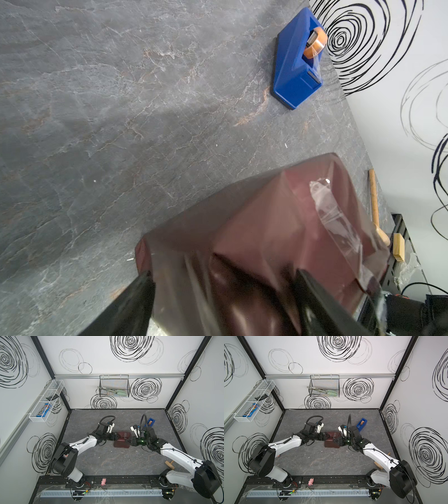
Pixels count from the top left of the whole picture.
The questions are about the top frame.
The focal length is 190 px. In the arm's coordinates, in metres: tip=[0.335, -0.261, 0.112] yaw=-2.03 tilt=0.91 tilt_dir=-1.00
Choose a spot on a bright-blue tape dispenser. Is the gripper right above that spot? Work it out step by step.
Bright-blue tape dispenser: pixel (298, 63)
Spot straight below the gripper: (224, 276)
Gap right in the picture ≈ 0.180 m
Gap up in the picture ≈ 0.262 m
Picture right, in the arm's axes = (cos(yaw), sin(yaw)) = (cos(-2.03), sin(-2.03)) = (-0.443, -0.896)
Picture up, in the arm's axes = (-sin(yaw), cos(yaw)) = (0.896, -0.443)
Move = gap right × picture right + gap up × picture up = 0.180 × (-0.443, -0.896) + 0.262 × (0.896, -0.443) = (0.155, -0.277) m
Target = tip + move = (0.335, -0.261) + (0.155, -0.277) = (0.490, -0.538) m
Length of the move = √(0.155² + (-0.277)²) = 0.317 m
Lined up (within 0.02 m)? 0.317 ≥ 0.02, so no
